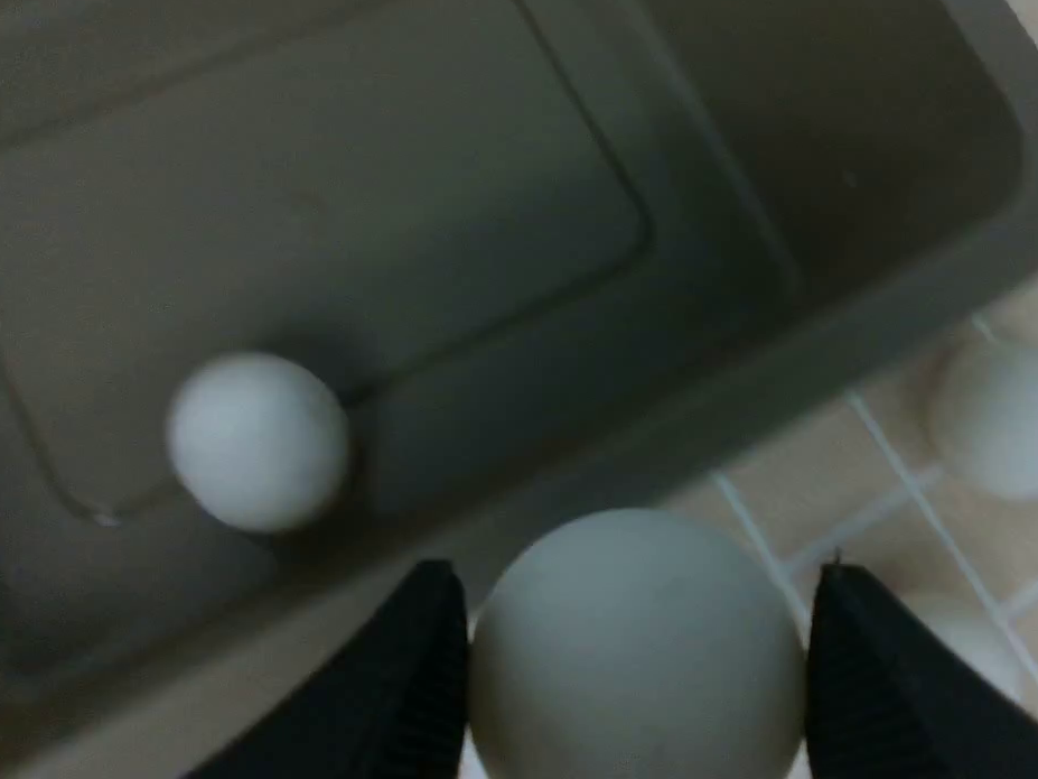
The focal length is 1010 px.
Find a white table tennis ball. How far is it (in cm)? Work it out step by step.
Pixel: (636, 657)
Edge pixels: (473, 644), (801, 644)
Size in the image = 801 - 473 = 328 px
Physical size ~ 3.5 cm
Distance = focal length * physical size / size in the image = 1010 * 3.5 / 328 = 10.8 cm
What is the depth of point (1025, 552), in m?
0.29
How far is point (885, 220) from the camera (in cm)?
27.1
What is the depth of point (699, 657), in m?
0.10
